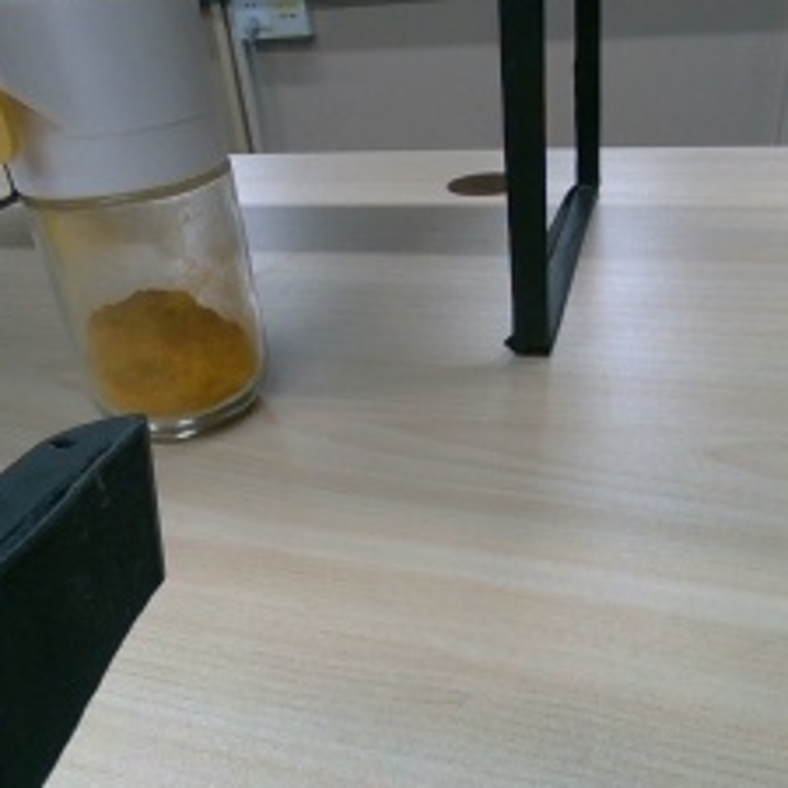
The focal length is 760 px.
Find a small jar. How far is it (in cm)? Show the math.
Pixel: (145, 250)
Edges: (130, 195), (177, 436)
Size in pixels = √((177 − 130)² + (436 − 195)²) = 246 px
Physical size ≈ 9.0 cm
Distance from the camera = focal length × physical size / size in pixels = 760 × 9.0 / 246 = 27.8 cm
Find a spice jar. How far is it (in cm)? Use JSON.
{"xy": [75, 61], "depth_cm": 23.1}
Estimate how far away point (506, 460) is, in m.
0.266
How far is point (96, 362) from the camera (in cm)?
28.5
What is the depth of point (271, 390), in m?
0.321
